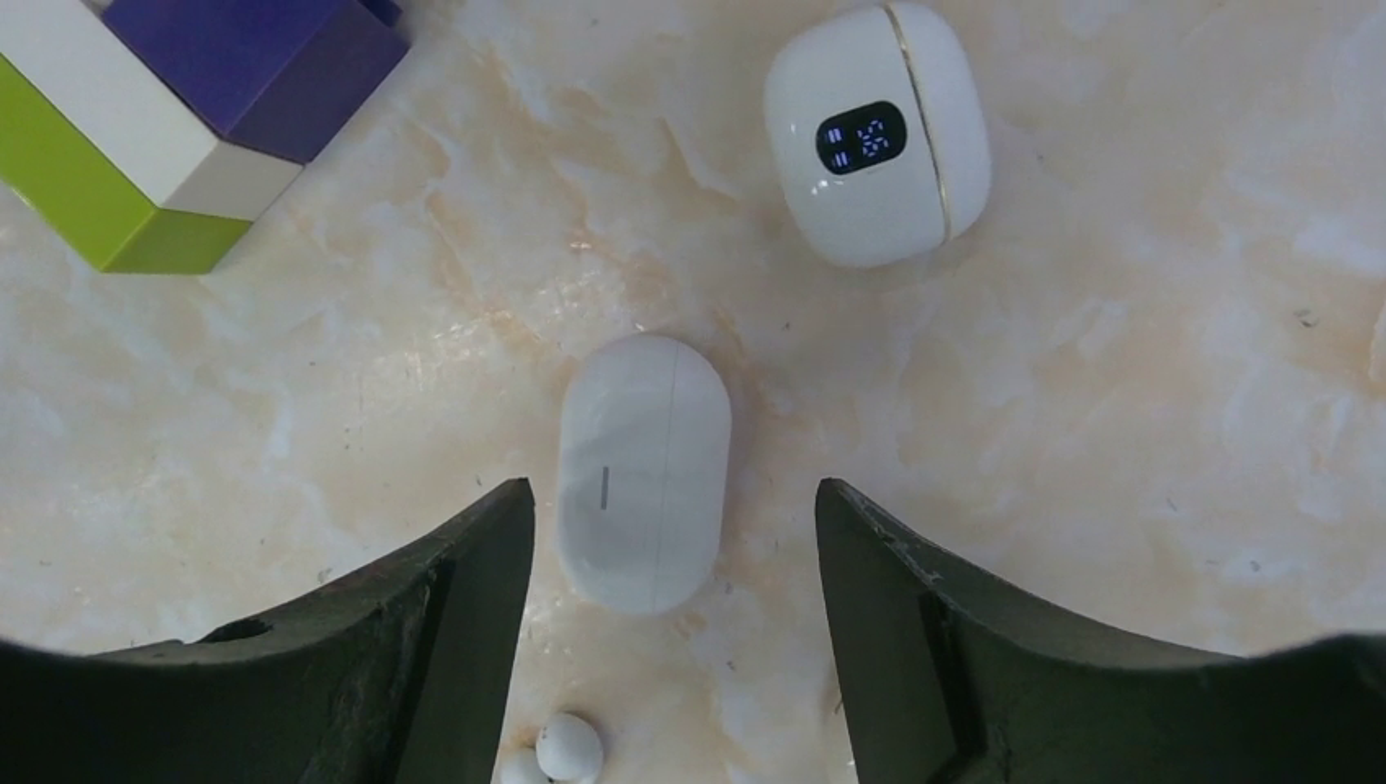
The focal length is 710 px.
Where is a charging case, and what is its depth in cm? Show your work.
Location: (873, 106)
Edge pixels: (775, 160), (980, 109)
Apparent size = √((980 - 775)² + (160 - 109)²) = 211 px
Actual size ≈ 4.4 cm
Distance from the camera = focal length × actual size / apparent size = 710 × 4.4 / 211 = 14.8 cm
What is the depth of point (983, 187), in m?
0.153
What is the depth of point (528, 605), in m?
0.189
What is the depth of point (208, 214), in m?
0.157
